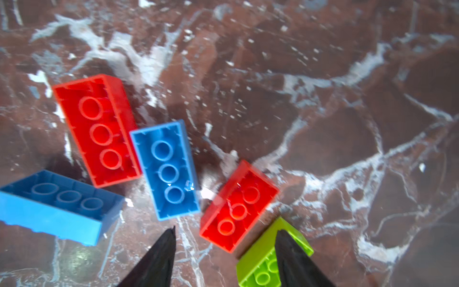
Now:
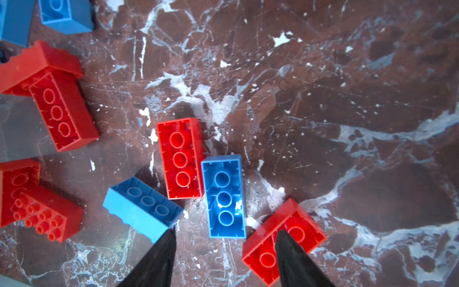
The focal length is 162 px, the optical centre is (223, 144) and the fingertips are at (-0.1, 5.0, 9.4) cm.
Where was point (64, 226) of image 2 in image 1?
out of view
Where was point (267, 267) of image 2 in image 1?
[226, 235]
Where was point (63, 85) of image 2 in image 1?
out of view
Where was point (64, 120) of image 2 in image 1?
out of view
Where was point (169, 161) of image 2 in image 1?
[86, 138]
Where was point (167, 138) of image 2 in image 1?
[75, 107]
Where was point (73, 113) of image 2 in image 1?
out of view
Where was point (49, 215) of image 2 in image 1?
out of view
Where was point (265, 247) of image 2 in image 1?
[222, 215]
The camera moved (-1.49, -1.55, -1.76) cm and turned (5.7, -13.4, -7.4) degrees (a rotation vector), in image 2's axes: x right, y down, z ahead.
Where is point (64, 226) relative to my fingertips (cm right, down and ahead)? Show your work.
Same point in image 1: out of view, so can't triangulate
Depth by eye ≈ 17.6 cm
Right of the camera ≈ -17.3 cm
Down from the camera ≈ 8.3 cm
Offset = (right, down, depth) - fingertips = (-17.3, 8.3, 17.6) - (-0.1, 5.0, 9.4) = (-17.2, 3.3, 8.2) cm
Is that point where the fingertips would close? no
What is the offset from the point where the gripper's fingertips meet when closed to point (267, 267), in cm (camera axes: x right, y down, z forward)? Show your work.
Same point in image 1: (226, 235)
Lens distortion: small
Corrected for the turn = (226, 235) rotated by (-5.7, 13.4, 7.4) degrees = (252, 262)
Disparity in x = 252 - 267 = -15 px
Pixels from centre = 252 - 223 = 29 px
Depth = (focal length × move right - pixels from centre × move ahead) / disparity = (162 × (-1.49) - 29 × (-1.76)) / (-15) = (-241.38 - (-51.04)) / (-15) = -190.34 / (-15) = 12.7 cm
Right of the camera ≈ 3.5 cm
Down from the camera ≈ 9.1 cm
Offset = (right, down, depth) - fingertips = (3.5, 9.1, 12.7) - (-0.1, 5.0, 9.4) = (3.6, 4.1, 3.3) cm
Is that point where the fingertips would close? no
